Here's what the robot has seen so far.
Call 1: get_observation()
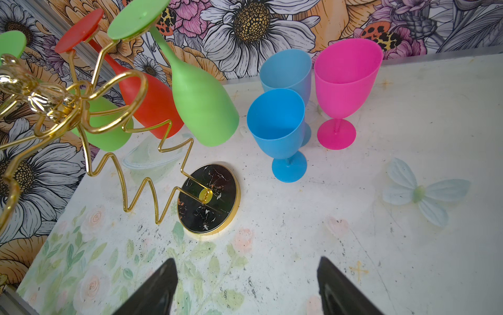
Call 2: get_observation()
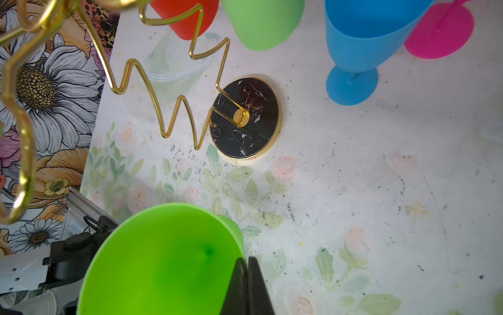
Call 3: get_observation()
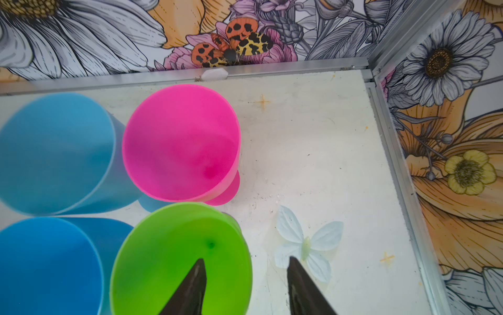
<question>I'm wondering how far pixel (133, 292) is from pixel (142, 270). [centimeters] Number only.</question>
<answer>1.2</answer>
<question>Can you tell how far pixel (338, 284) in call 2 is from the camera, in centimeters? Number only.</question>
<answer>28.5</answer>
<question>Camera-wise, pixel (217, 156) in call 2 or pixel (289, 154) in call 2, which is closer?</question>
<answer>pixel (289, 154) in call 2</answer>
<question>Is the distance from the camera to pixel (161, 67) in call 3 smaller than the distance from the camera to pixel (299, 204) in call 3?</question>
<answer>No.</answer>
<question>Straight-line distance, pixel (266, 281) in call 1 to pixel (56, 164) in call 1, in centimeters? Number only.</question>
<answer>77.6</answer>
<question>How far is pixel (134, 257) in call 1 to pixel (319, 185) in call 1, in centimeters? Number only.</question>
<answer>45.3</answer>
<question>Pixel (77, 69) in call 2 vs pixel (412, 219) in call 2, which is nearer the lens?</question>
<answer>pixel (412, 219) in call 2</answer>
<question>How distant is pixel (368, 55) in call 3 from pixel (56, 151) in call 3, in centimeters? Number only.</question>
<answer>52.6</answer>
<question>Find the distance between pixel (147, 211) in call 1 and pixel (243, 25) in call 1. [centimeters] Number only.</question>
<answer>51.7</answer>
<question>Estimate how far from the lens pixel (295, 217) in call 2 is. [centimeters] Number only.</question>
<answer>31.9</answer>
